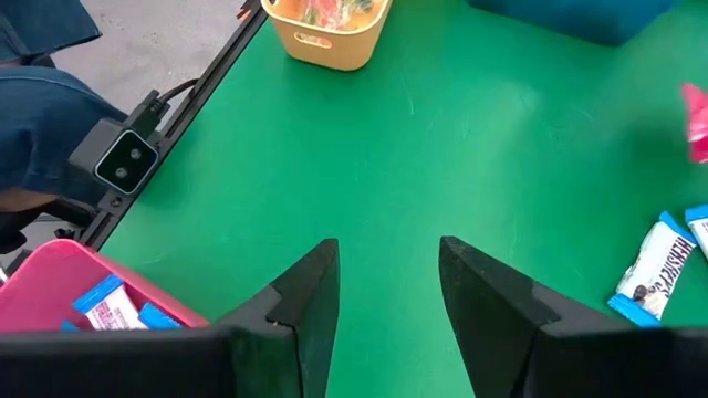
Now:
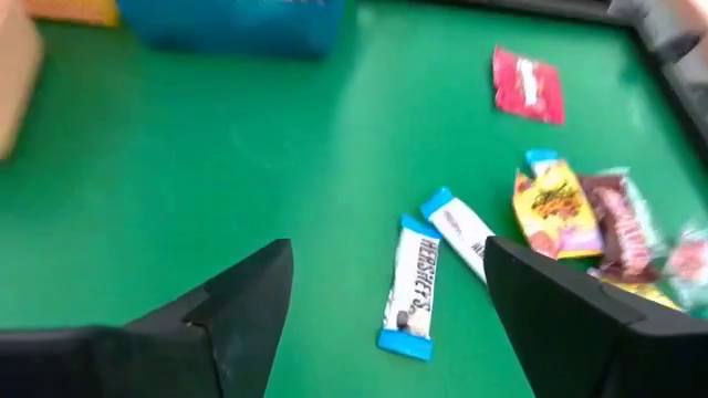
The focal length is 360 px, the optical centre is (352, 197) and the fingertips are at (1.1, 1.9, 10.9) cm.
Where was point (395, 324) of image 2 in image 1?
[631, 293]
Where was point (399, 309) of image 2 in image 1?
[640, 283]
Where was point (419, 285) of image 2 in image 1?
[664, 273]
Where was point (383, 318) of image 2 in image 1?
[618, 284]
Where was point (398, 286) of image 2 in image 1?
[641, 266]
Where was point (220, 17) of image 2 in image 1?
[540, 0]
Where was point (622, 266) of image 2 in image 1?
out of view
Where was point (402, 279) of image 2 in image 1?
[646, 262]
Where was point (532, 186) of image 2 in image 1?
out of view
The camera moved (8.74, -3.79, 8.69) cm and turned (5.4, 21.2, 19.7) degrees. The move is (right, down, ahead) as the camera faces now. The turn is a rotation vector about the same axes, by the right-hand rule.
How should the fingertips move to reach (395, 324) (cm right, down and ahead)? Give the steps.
Match in image 1: (631, 293)
Lens distortion: small
With the camera's turn undone = (631, 293) rotated by (-5.4, -21.2, -19.7) degrees = (481, 245)
Parallax in x = 481 − 395 = 86 px
Pixels from centre = 481 − 352 = 129 px
Depth = (focal length × move right − pixels from centre × move ahead) / parallax = (360 × 8.74 − 129 × 8.69) / 86 = (3146.4 − 1121.01) / 86 = 2025.39 / 86 = 23.6 cm
Right of the camera = (x − centre x) × depth / focal length = (395 − 352) × 23.6 / 360 = 2.8 cm
Down from the camera = (y − centre y) × depth / focal length = (324 − 197) × 23.6 / 360 = 8.3 cm
From the fingertips = (right, down, depth) − fingertips = (2.8, 8.3, 23.6) − (1.1, 1.9, 10.9) = (1.7, 6.4, 12.7) cm
Between the fingers? no
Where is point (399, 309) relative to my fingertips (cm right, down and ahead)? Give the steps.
Match in image 1: (640, 283)
Lens distortion: small
With the camera's turn undone = (640, 283) rotated by (-5.4, -21.2, -19.7) degrees = (483, 235)
Parallax in x = 483 − 399 = 84 px
Pixels from centre = 483 − 352 = 131 px
Depth = (focal length × move right − pixels from centre × move ahead) / parallax = (360 × 8.74 − 131 × 8.69) / 84 = (3146.4 − 1138.39) / 84 = 2008.01 / 84 = 23.9 cm
Right of the camera = (x − centre x) × depth / focal length = (399 − 352) × 23.9 / 360 = 3.1 cm
Down from the camera = (y − centre y) × depth / focal length = (309 − 197) × 23.9 / 360 = 7.4 cm
From the fingertips = (right, down, depth) − fingertips = (3.1, 7.4, 23.9) − (1.1, 1.9, 10.9) = (2.0, 5.5, 13.0) cm
Between the fingers? no
